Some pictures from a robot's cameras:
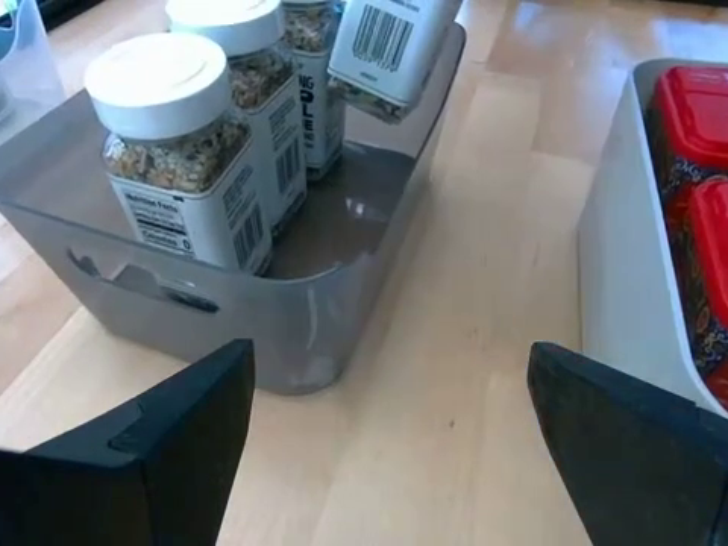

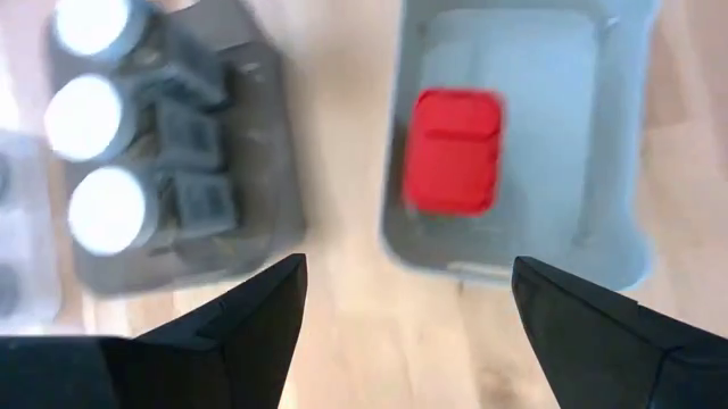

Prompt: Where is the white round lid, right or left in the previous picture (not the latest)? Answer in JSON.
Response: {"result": "left"}

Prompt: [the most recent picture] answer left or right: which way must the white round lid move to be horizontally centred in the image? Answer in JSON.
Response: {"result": "right"}

